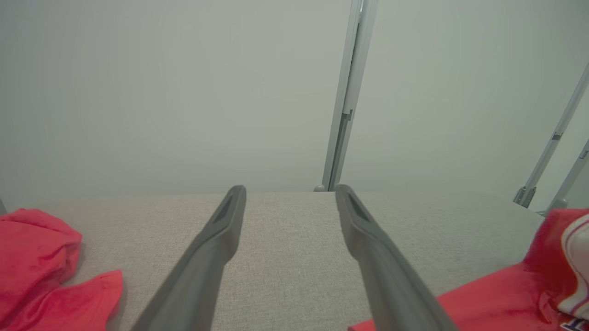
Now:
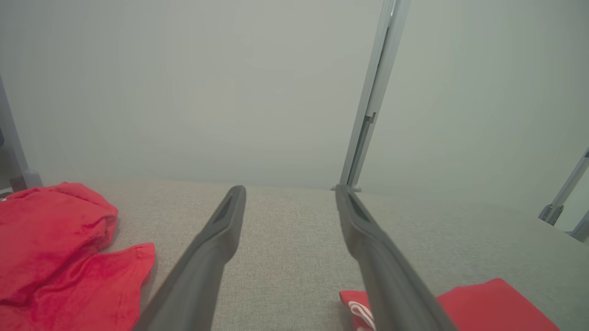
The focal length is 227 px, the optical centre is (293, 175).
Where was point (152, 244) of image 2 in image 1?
[119, 271]
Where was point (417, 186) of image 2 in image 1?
[398, 179]
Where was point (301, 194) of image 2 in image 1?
[282, 199]
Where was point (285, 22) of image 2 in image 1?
[254, 21]
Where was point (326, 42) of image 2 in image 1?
[297, 41]
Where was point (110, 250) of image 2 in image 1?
[74, 281]
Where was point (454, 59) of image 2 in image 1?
[425, 52]
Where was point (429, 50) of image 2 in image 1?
[400, 44]
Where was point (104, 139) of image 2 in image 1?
[69, 155]
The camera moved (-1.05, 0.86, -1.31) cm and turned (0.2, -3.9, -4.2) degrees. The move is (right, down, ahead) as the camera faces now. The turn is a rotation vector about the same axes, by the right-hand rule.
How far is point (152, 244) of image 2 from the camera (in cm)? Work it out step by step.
In image 1: (119, 271)
Lens distortion: too large to triangulate
Depth by eye: about 23.8 cm
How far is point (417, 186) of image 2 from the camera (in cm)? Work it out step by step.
In image 1: (398, 179)
Lens distortion: small
Without the rotation = (398, 179) rotated by (-0.2, 3.9, 4.2) degrees = (417, 188)
Shift in y = 188 - 186 = 2 px, too small to triangulate
Depth by eye: about 83.7 cm
